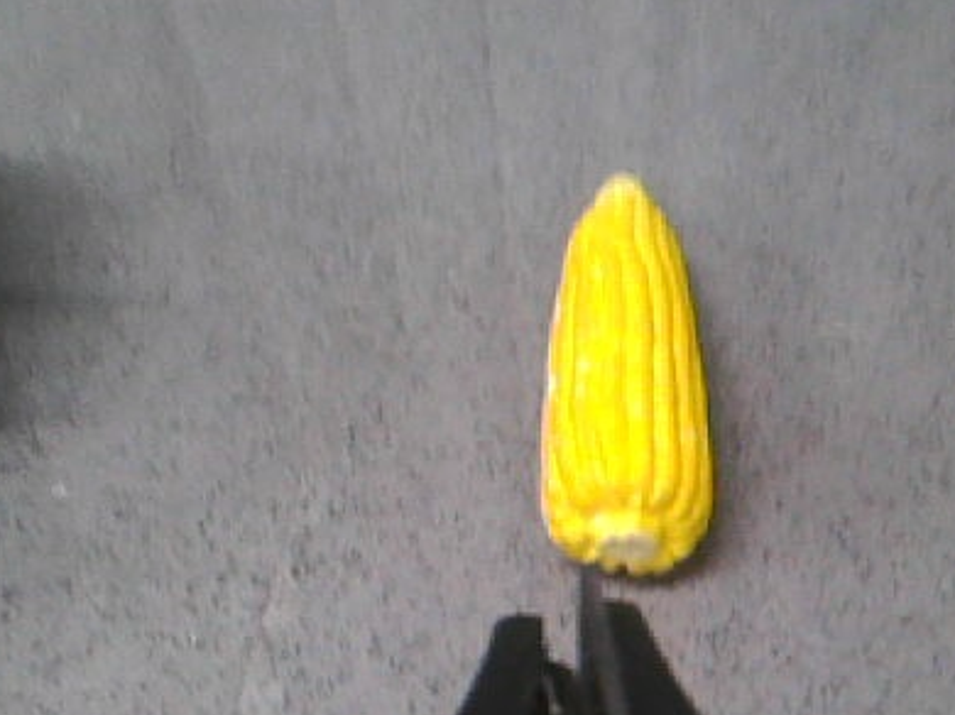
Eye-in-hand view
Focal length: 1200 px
**What would you say the width of the corn at pixel (x=623, y=424) is?
Options: 4.8cm | 2.7cm | 8.3cm | 1.6cm**
4.8cm

**How far off is the corn at pixel (x=623, y=424) from whoever took this picture?
Options: 55.9cm | 35.2cm**
35.2cm

